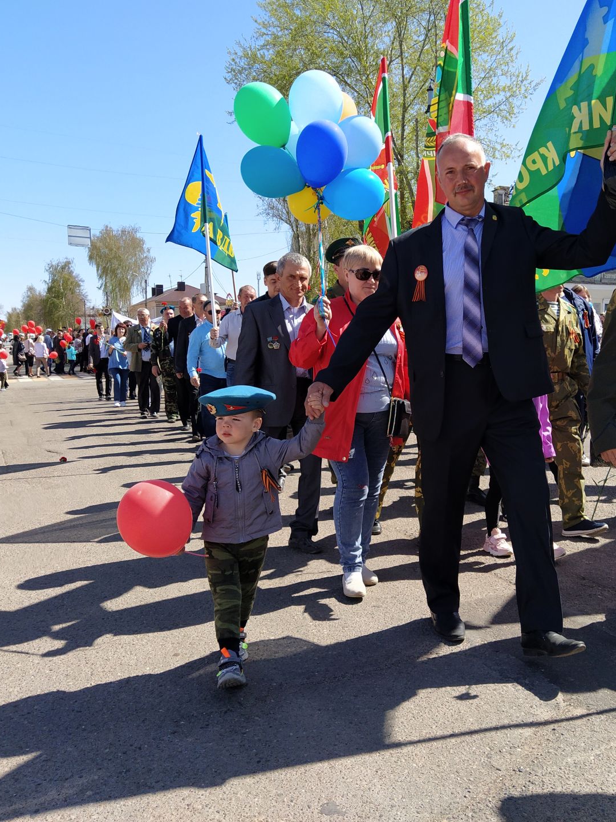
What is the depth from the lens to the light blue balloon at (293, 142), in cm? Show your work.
Opposite edges: (291, 120), (295, 160)
Actual size across the line of sight ≈ 35.0 cm
Size in pixels = sqrt((295 - 291)^2 + (160 - 120)^2) = 40 px
Focal length ≈ 800 px
Distance from the camera = focal length * actual size / size in pixels = 800 * 35.0 / 40 = 700.0 cm
